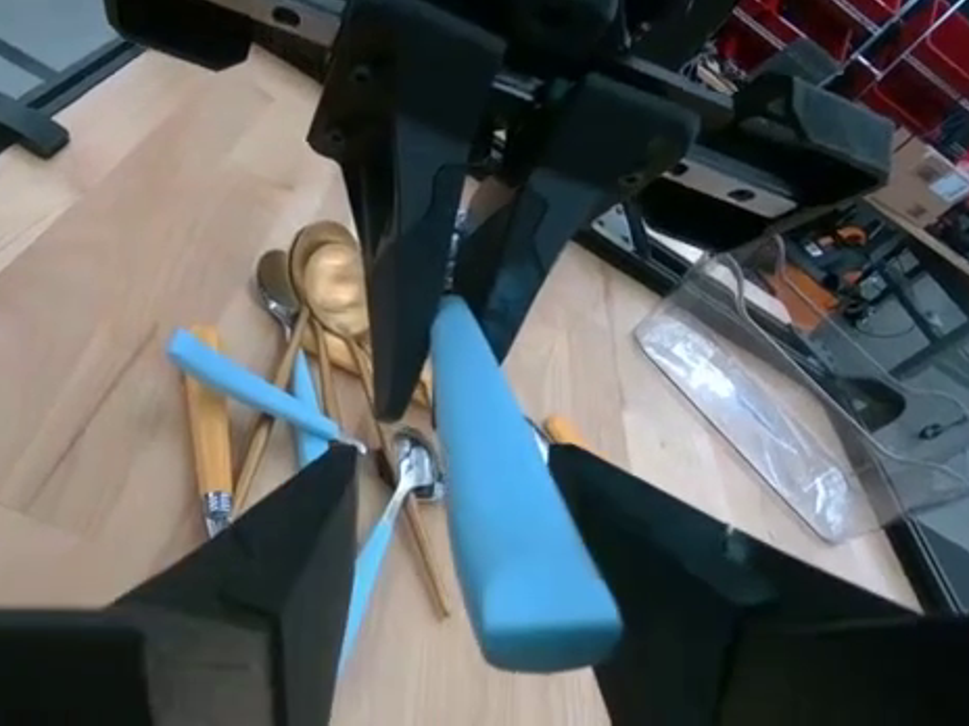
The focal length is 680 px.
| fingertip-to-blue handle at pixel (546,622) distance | 4.2 cm |
